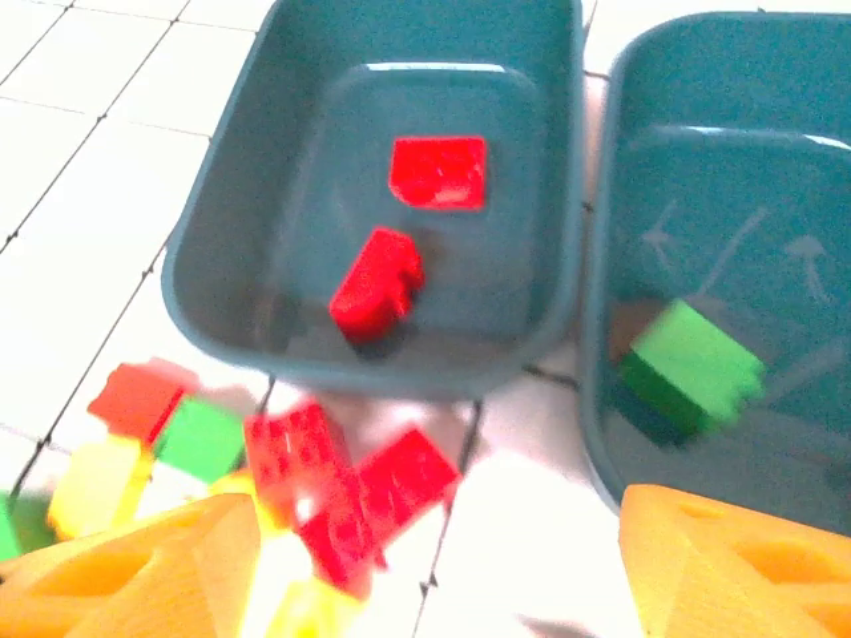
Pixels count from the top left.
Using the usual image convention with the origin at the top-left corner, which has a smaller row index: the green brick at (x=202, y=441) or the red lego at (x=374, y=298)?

the red lego

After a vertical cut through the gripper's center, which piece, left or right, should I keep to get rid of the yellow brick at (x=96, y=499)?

right

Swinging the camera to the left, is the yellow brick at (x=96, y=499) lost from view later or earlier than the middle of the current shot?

later

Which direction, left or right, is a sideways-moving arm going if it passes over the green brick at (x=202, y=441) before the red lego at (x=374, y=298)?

right

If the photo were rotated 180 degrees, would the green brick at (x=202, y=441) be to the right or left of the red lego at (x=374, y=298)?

right

